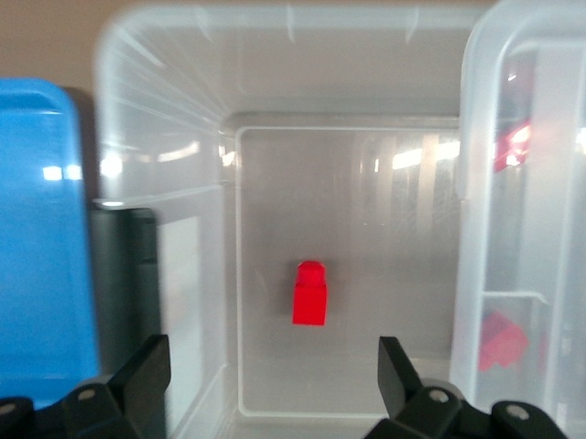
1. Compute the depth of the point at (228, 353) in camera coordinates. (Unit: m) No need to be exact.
0.38 metres
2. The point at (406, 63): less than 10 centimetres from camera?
no
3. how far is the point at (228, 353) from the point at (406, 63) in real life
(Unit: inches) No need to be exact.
13 inches
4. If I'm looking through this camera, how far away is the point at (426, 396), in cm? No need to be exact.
10 centimetres
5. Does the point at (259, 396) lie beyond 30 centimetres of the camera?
yes
